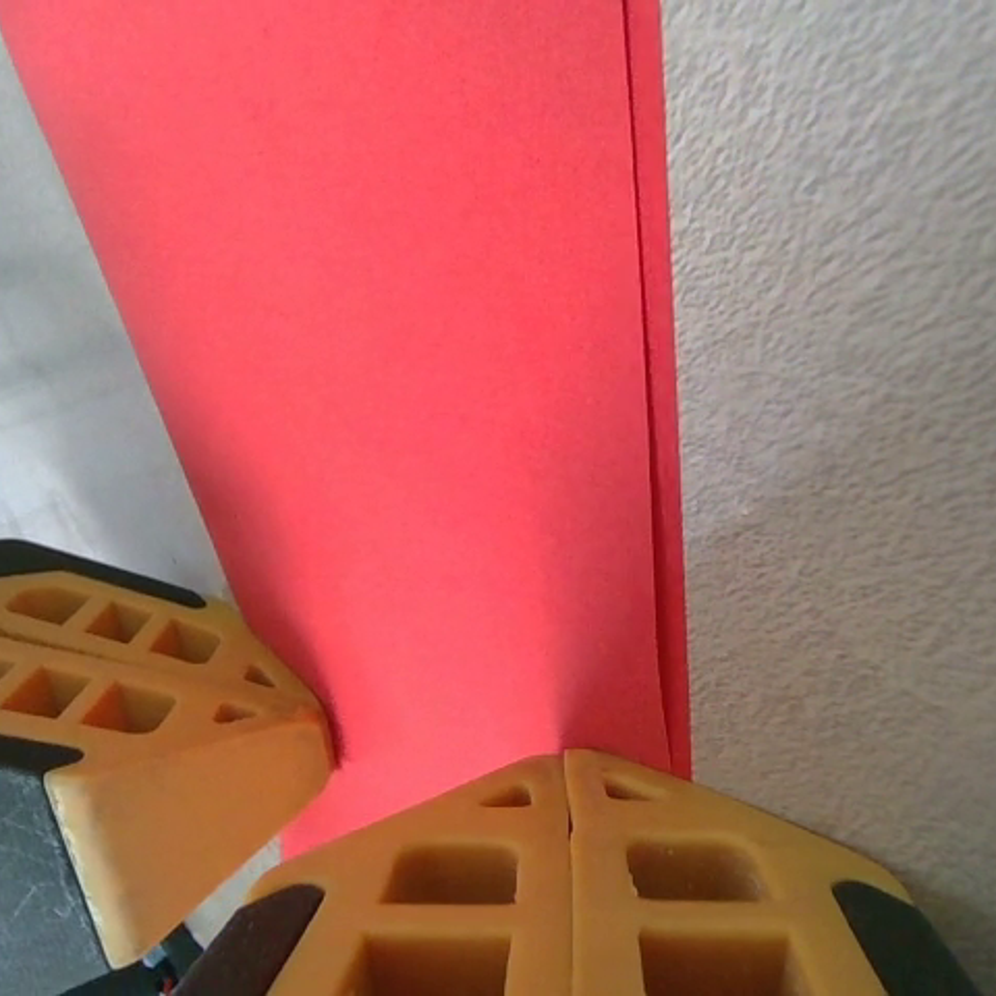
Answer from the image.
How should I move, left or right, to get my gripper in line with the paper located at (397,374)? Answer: Left for the paper located at (397,374).
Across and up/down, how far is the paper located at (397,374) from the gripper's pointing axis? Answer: You'd move 0.8 in left and 1.8 in up.
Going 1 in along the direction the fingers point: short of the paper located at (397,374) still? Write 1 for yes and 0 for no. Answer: 0
